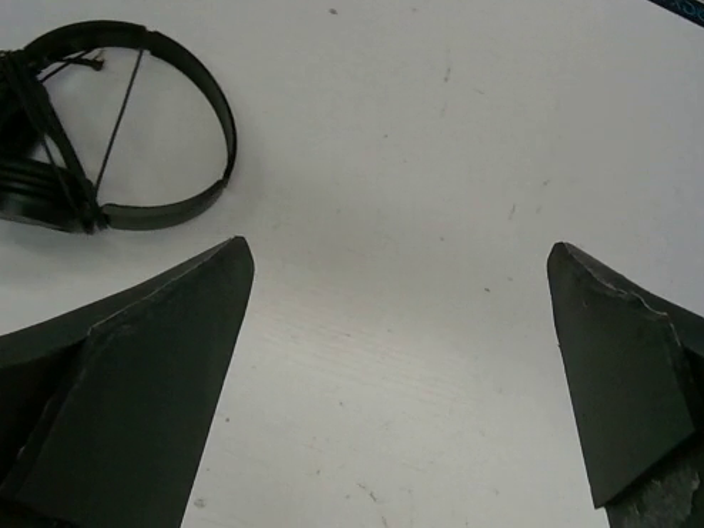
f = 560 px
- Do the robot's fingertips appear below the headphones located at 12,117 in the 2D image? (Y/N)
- Y.
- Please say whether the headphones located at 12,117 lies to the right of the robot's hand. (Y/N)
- N
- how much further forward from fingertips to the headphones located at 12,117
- It's 18.0 centimeters.
